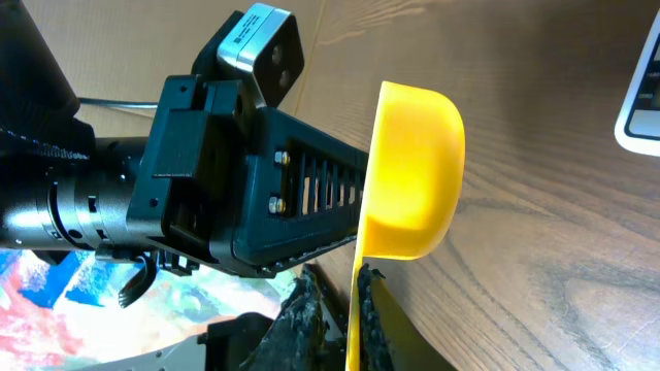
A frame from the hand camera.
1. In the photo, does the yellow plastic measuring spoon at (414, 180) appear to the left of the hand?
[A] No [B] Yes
[A]
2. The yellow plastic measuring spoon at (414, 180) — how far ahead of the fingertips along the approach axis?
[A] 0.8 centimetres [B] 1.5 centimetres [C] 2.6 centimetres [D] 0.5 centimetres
[C]
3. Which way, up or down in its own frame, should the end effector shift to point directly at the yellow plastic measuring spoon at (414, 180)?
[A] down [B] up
[B]
